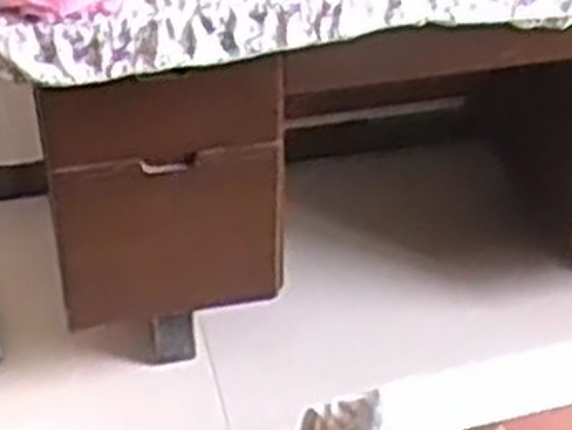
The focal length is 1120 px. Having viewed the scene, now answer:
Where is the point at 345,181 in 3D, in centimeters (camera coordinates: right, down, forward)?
(12.6, -7.0, 233.6)

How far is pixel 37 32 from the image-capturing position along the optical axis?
151.5cm

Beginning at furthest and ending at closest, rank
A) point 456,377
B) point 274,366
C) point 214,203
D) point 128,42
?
point 274,366 > point 214,203 > point 128,42 > point 456,377

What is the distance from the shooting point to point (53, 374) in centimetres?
216.5

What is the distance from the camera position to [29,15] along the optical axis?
4.959 ft

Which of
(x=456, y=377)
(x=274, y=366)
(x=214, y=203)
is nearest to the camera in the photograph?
(x=456, y=377)

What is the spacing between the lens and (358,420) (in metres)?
1.330

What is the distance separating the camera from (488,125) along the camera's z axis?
212.6 centimetres

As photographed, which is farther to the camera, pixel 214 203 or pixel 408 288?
pixel 408 288

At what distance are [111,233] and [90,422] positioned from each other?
0.510 meters

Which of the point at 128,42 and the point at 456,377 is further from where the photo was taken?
the point at 128,42

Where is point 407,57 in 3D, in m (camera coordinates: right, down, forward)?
(0.194, -0.252, 1.774)

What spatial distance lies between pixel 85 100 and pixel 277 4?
1.047 ft

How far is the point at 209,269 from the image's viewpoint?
188.2 centimetres

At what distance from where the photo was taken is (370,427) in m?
1.316

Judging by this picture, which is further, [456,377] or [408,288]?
[408,288]

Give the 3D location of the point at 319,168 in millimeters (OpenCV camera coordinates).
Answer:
(70, -98, 2335)

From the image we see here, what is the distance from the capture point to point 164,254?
1.855 m

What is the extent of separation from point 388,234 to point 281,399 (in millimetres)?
487

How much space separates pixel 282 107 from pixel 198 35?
257mm

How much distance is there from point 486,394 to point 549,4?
2.153ft

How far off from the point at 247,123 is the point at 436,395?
23.67 inches

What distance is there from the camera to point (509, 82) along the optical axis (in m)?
1.996
